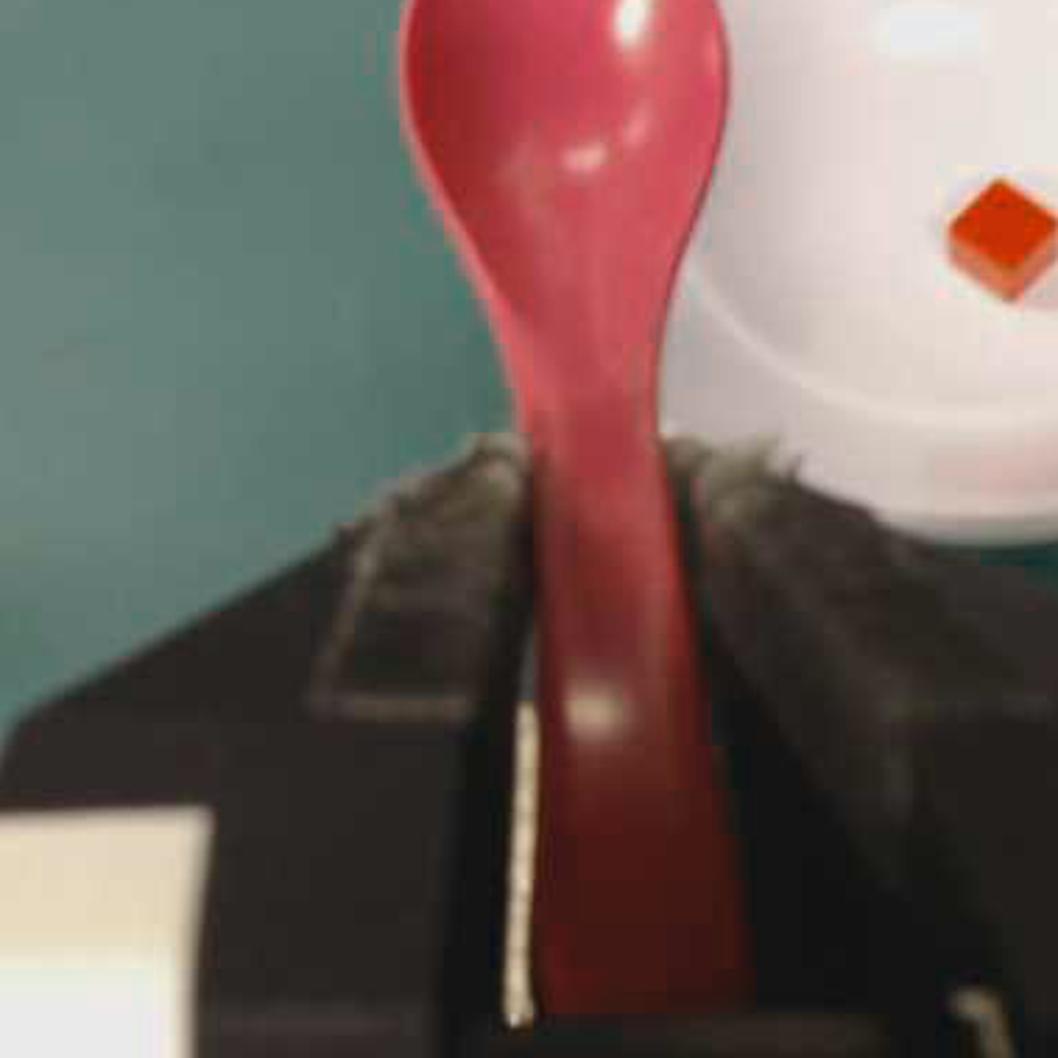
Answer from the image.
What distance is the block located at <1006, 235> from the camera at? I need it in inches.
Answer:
12.8
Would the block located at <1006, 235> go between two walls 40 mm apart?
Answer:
yes
